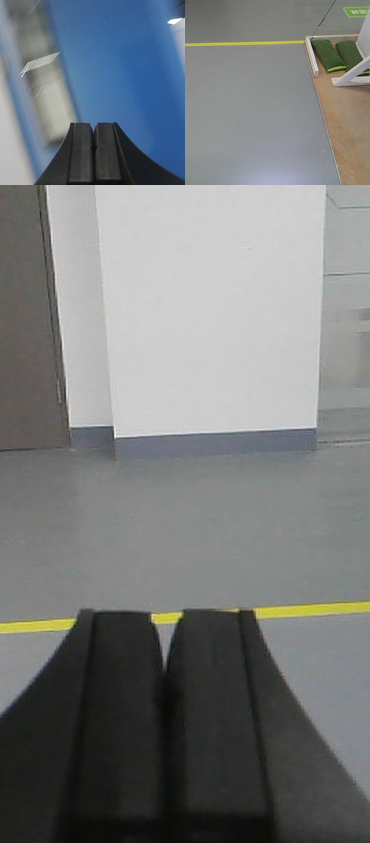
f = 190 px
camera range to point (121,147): 9 cm
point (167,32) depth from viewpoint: 23 cm
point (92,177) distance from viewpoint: 7 cm
